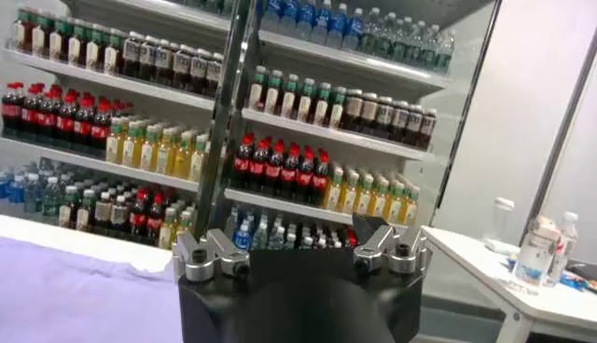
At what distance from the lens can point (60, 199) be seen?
133.6 centimetres

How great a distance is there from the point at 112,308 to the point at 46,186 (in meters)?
1.273

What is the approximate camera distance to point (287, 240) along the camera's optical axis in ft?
4.627

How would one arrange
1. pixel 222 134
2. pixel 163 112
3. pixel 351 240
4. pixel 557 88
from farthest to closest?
pixel 557 88
pixel 163 112
pixel 351 240
pixel 222 134

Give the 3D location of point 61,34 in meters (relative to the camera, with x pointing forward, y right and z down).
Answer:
(1.267, -0.995, -0.579)

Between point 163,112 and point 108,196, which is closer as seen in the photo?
point 108,196

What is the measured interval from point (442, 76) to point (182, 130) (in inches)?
47.54

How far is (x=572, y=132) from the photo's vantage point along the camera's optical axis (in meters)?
1.976

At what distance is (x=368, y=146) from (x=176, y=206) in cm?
93.2

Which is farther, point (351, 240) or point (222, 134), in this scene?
point (351, 240)

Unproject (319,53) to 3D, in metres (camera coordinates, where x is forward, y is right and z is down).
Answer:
(1.340, 0.076, -0.528)

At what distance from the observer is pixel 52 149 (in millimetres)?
1274

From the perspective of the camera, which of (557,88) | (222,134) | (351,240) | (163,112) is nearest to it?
(222,134)

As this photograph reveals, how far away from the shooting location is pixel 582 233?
211.6 centimetres

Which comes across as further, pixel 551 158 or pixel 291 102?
pixel 551 158

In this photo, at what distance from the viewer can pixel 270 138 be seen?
5.245ft

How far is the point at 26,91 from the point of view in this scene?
1.308 metres

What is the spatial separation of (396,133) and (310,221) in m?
0.635

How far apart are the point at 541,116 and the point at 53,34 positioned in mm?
2655

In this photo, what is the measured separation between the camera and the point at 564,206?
6.811 feet

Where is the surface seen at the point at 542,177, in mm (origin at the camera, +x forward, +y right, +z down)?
(2041, 1602, 16)

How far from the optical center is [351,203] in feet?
4.661

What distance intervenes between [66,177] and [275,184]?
954mm
